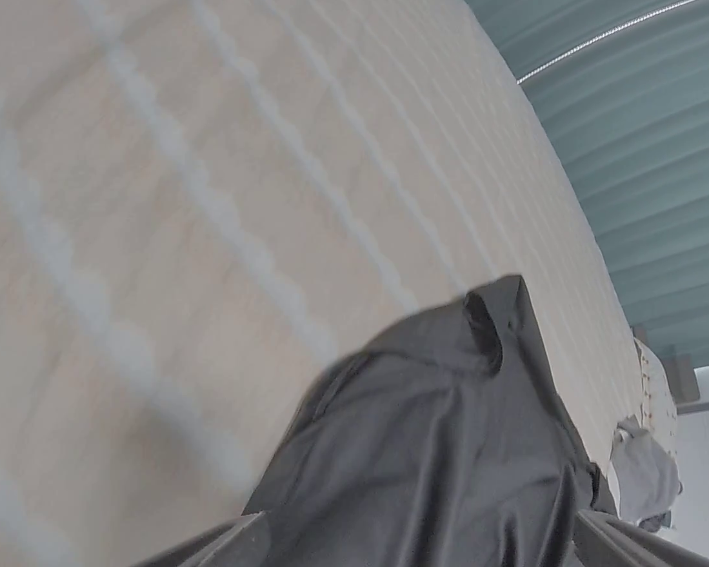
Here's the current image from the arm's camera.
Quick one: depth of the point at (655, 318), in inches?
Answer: 50.5 in
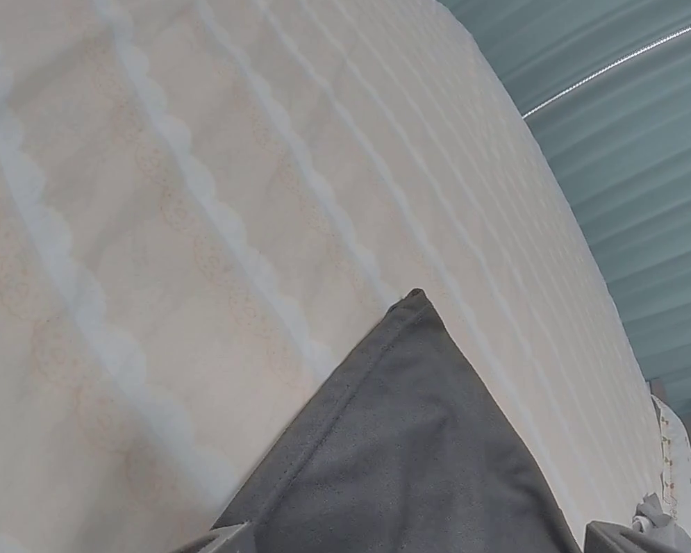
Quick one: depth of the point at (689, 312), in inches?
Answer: 43.0 in
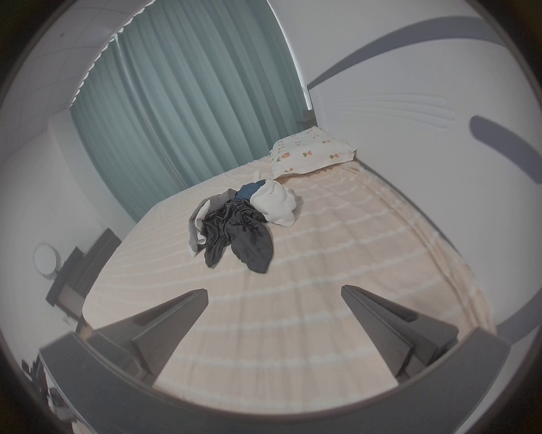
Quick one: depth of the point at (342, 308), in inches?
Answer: 9.3 in
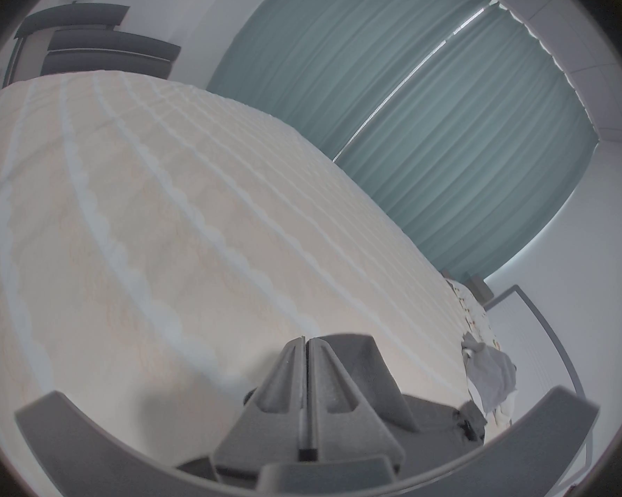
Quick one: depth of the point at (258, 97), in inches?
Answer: 51.7 in
